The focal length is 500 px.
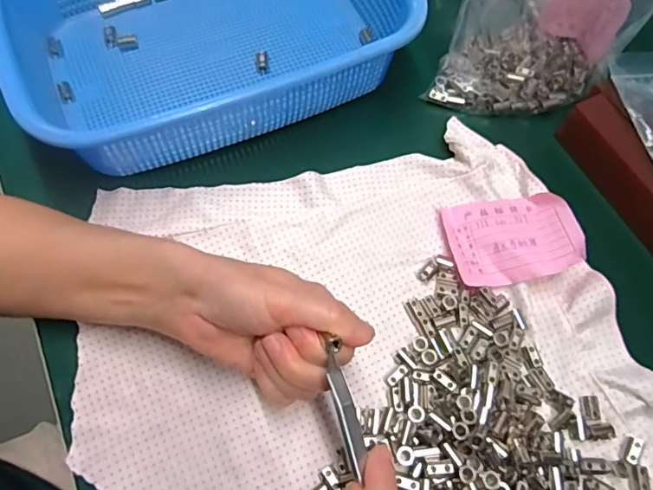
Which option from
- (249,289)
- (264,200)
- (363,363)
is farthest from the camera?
(264,200)

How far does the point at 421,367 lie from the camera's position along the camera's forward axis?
0.31 metres

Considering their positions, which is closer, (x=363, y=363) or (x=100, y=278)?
(x=100, y=278)

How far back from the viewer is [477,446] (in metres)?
0.28

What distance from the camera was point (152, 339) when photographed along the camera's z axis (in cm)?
31.8

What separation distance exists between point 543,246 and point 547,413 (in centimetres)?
10.7

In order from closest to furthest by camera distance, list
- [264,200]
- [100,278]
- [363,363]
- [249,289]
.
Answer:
[249,289] < [100,278] < [363,363] < [264,200]

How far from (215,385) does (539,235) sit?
236mm

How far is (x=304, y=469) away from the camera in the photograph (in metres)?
0.29

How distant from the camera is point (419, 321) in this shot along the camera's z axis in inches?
12.80

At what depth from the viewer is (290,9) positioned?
1.466 ft

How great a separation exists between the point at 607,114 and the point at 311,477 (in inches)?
12.79

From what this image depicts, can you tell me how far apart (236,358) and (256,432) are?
0.177 ft

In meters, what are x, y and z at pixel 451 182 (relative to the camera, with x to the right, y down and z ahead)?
(0.094, -0.047, 0.375)

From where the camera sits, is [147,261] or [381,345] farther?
[381,345]

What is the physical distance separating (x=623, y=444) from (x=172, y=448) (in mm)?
271

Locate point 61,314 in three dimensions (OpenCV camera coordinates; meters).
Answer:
(-0.157, 0.041, 0.294)

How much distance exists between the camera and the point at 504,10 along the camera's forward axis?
460 mm

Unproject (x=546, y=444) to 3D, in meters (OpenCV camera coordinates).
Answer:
(0.129, 0.116, 0.290)

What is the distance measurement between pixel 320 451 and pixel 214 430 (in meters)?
0.07

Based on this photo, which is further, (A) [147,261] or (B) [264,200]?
(B) [264,200]

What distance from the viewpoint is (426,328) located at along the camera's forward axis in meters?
0.32

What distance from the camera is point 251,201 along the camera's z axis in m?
0.36
